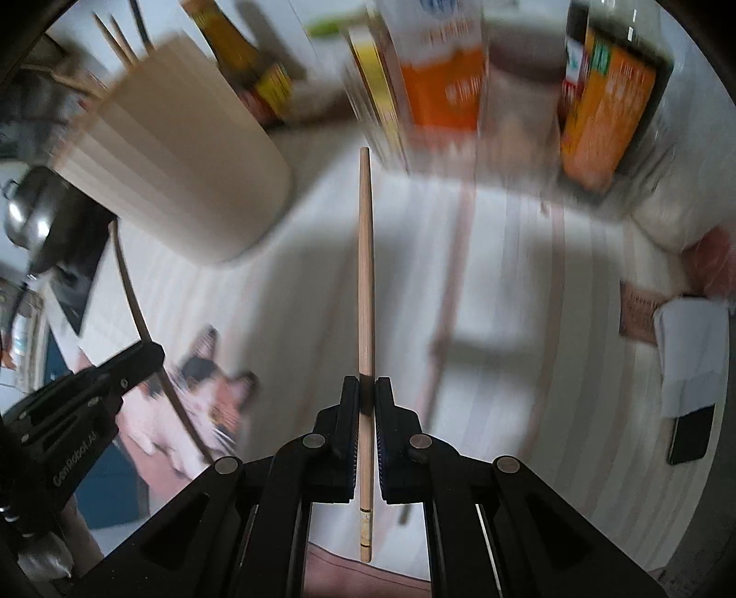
For the surface at (458, 112) and the surface at (371, 349), whose distance to the camera is larger? Format: JSON

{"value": "surface at (458, 112)"}

Please tell me the depth of the surface at (186, 431) as seen from the camera. Measure in cm. Format: JSON

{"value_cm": 23.9}

Would you say the surface at (338, 458) lies more than 20 cm from where the camera is? Format: JSON

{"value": false}

For this image, determine the depth of the surface at (460, 448). Measure in cm. Format: JSON

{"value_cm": 18.0}

